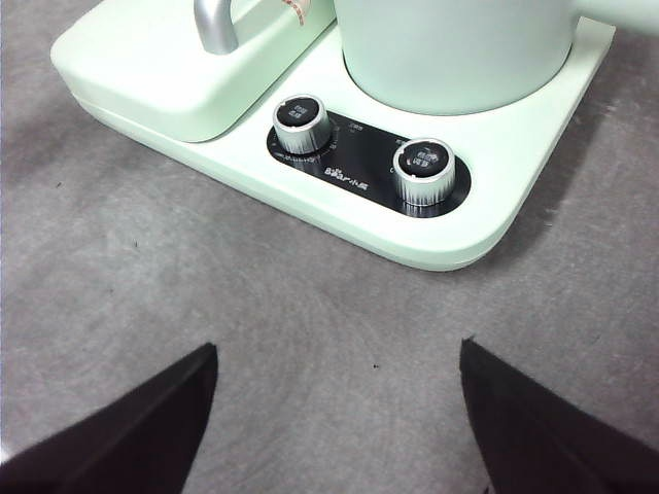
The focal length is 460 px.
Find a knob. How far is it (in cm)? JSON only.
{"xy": [424, 162], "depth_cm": 24.9}
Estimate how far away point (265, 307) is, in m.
0.302
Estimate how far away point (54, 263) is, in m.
0.351
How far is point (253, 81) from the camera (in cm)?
31.3
